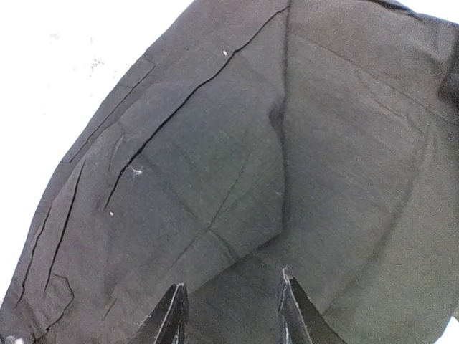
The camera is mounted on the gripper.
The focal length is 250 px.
The TCP must translate sideways to align with the cloth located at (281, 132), by 4.4 cm right.
To be level with the cloth, the gripper must still advance 12.0 cm.
The up/down move of the end effector in its own frame that lines it up with the cloth is 3.2 cm up.
